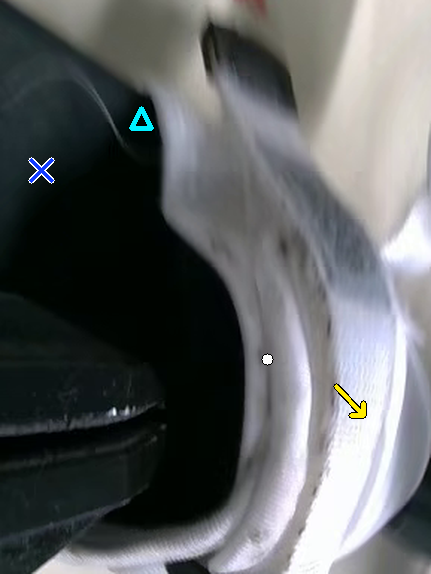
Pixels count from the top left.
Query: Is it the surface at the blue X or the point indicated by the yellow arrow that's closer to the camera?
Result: The point indicated by the yellow arrow
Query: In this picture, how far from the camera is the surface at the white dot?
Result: 80 mm
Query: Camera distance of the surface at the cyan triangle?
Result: 112 mm
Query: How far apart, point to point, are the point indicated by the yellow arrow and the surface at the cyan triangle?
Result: 67 mm
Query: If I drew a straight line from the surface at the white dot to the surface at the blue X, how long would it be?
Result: 54 mm
